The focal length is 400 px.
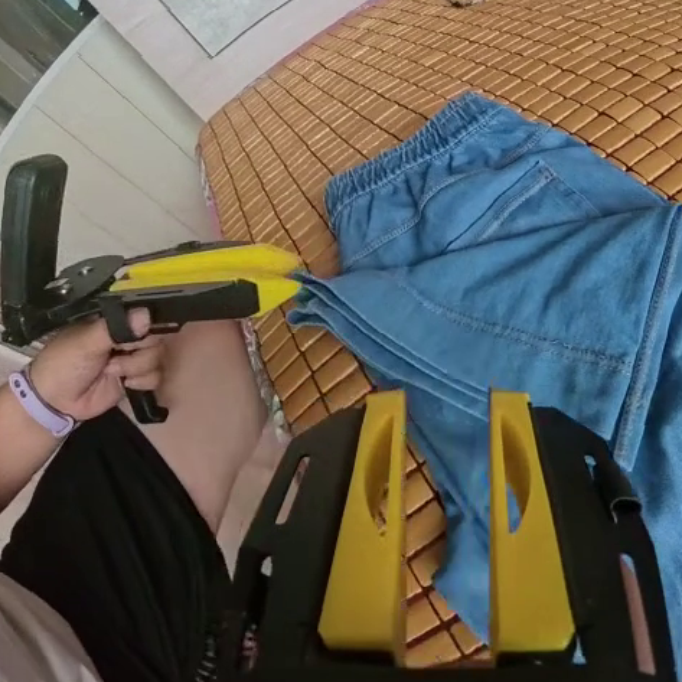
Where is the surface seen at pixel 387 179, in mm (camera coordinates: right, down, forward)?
(36, -147, 356)

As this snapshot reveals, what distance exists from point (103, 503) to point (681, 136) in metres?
0.603

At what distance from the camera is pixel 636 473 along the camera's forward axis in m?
0.177

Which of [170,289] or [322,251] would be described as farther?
[322,251]

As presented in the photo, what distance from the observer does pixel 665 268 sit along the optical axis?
0.621 ft

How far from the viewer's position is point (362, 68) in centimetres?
59.3

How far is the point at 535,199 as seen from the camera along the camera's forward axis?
0.270 meters

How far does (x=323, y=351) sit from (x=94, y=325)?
178 mm

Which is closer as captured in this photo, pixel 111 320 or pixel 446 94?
pixel 111 320

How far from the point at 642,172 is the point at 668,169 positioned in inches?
0.98

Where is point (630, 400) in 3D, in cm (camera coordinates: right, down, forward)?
(16.0, 3.0, 18.5)

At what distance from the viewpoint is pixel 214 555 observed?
37.1 cm

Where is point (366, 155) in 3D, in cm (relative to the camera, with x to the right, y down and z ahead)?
(2.1, -21.5, 45.0)

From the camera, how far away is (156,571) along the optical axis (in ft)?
1.048

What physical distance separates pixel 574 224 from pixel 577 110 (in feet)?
0.597

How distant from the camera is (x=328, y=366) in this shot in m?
0.336

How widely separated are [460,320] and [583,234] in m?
0.102

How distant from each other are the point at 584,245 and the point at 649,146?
0.513 feet

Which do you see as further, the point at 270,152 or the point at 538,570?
the point at 270,152

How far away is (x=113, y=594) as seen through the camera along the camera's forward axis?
0.928 ft

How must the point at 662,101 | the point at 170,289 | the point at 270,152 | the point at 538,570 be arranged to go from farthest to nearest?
the point at 270,152, the point at 662,101, the point at 170,289, the point at 538,570

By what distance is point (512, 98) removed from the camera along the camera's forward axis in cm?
37.8

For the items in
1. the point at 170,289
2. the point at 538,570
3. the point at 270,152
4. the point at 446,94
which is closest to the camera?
the point at 538,570
